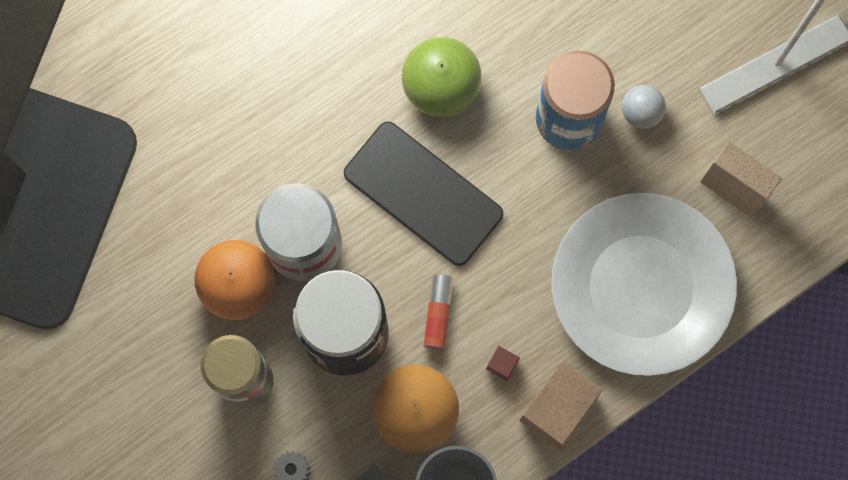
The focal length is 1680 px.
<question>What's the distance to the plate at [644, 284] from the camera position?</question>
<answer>5.3 ft</answer>
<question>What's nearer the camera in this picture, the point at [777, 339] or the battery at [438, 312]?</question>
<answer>the battery at [438, 312]</answer>
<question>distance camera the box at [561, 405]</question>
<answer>5.1 ft</answer>
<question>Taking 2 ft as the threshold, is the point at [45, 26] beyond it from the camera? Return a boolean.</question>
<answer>true</answer>
